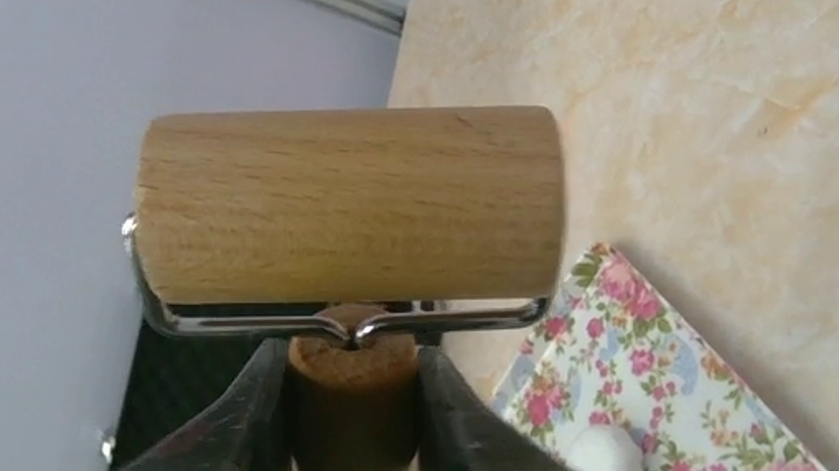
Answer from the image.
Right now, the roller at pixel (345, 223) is 0.052 m from the gripper tips.
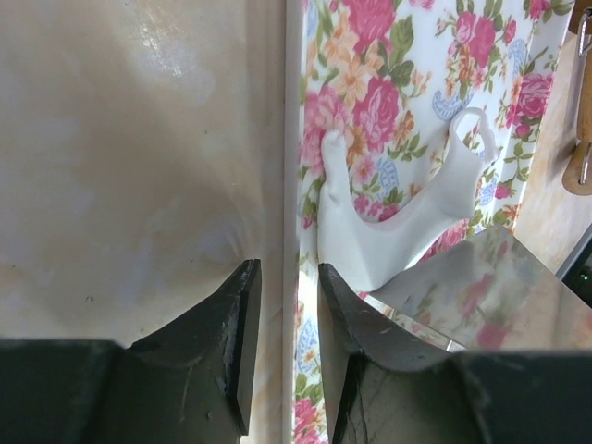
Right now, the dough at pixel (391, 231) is 0.070 m from the gripper tips.
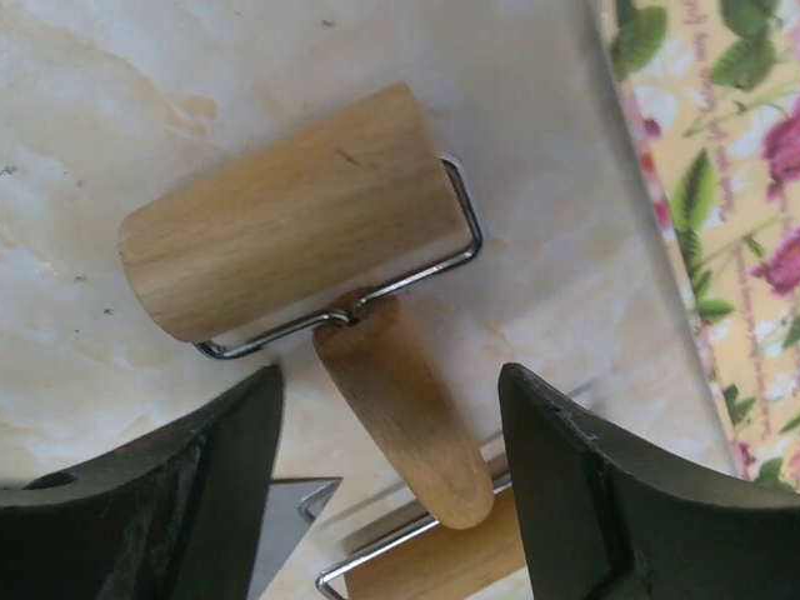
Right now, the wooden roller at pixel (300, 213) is 0.066 m from the gripper tips.
